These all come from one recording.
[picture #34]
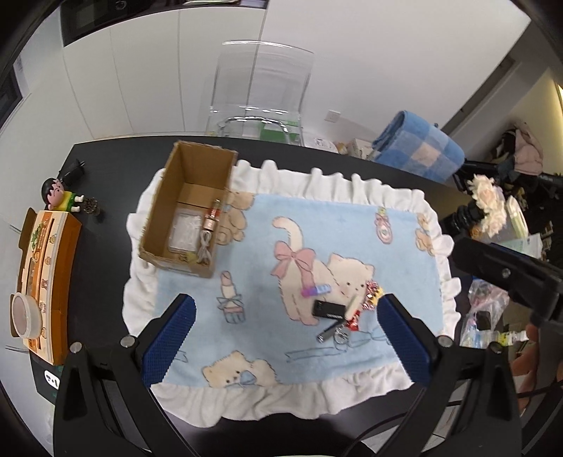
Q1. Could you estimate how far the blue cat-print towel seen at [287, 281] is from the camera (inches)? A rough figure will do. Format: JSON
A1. {"estimate_in": 16}

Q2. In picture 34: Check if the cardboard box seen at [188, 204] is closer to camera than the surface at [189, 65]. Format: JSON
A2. {"estimate": true}

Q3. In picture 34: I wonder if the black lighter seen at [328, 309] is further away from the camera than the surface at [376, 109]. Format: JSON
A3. {"estimate": false}

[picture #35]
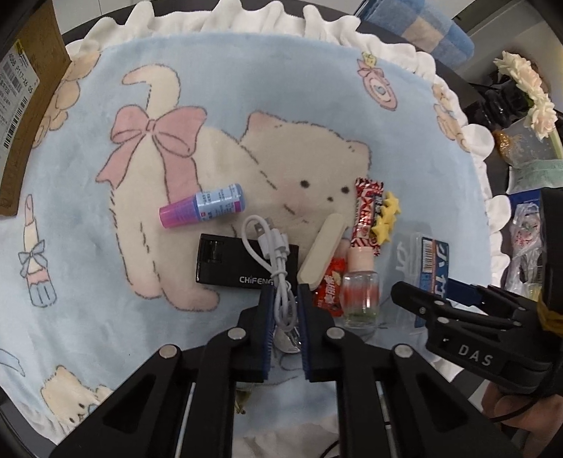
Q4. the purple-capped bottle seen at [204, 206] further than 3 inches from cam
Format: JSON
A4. {"estimate": true}

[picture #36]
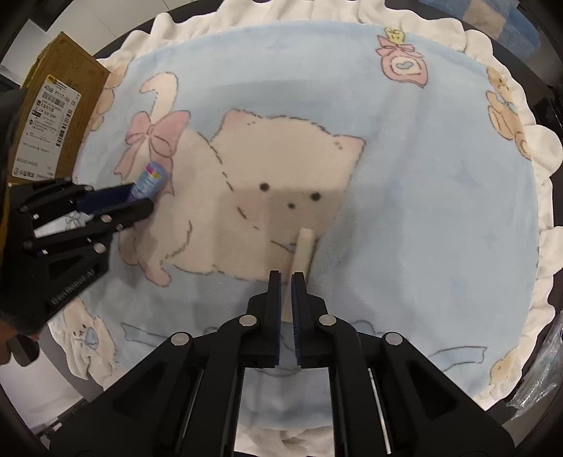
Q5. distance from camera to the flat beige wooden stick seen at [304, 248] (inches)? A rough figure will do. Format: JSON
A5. {"estimate_in": 6}

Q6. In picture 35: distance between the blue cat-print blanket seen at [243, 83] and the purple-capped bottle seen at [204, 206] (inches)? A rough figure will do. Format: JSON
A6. {"estimate_in": 5}

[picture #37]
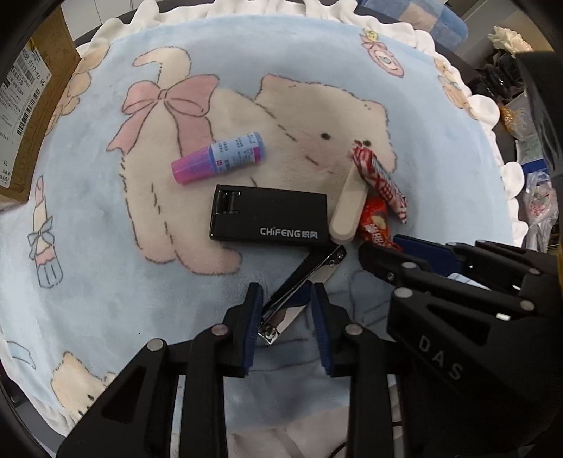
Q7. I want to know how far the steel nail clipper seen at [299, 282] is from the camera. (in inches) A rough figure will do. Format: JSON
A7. {"estimate_in": 5}

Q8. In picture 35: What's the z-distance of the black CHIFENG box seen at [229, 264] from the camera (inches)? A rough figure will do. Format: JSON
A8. {"estimate_in": 5}

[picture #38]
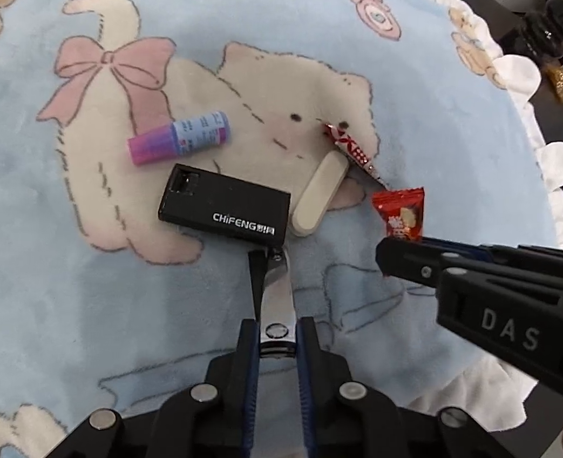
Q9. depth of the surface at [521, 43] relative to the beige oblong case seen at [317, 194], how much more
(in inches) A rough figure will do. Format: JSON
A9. {"estimate_in": 7}

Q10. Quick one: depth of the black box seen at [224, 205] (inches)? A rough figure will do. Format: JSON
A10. {"estimate_in": 7}

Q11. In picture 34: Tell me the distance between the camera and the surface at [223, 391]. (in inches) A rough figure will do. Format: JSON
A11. {"estimate_in": 12}

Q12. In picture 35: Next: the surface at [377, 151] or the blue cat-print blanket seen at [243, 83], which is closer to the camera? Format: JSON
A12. {"estimate": "blue cat-print blanket seen at [243, 83]"}

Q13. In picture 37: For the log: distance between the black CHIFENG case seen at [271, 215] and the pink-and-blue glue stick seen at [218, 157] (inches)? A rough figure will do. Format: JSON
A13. {"estimate_in": 2}

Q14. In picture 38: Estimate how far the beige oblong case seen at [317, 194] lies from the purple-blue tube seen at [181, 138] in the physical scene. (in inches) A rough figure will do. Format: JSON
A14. {"estimate_in": 3}

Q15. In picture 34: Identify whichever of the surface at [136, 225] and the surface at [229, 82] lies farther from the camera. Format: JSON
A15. {"estimate": "surface at [229, 82]"}

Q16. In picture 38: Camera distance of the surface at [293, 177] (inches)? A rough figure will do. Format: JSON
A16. {"estimate_in": 8}

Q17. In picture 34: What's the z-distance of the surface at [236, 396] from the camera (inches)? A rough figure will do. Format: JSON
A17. {"estimate_in": 12}

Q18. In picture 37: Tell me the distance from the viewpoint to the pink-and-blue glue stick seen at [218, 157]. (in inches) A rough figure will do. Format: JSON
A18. {"estimate_in": 4}

